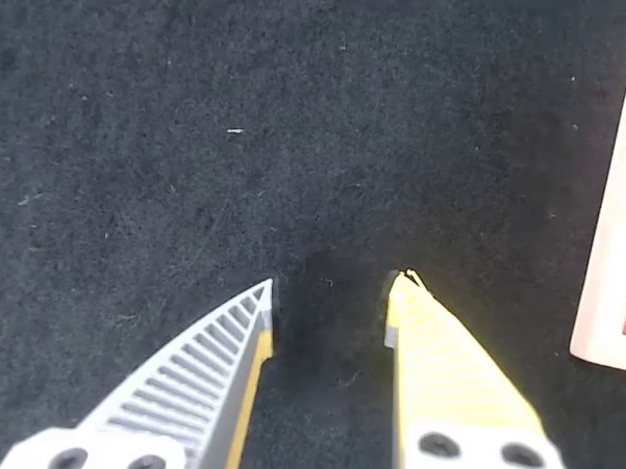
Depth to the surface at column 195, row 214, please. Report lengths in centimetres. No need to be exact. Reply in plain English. I'd estimate 14 cm.
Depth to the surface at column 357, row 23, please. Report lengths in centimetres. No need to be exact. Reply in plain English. I'd estimate 14 cm.
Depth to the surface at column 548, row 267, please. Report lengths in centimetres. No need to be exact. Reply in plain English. I'd estimate 15 cm.
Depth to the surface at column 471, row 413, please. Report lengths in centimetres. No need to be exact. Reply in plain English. I'd estimate 8 cm.
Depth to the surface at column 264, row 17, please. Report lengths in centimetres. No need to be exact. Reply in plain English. I'd estimate 14 cm.
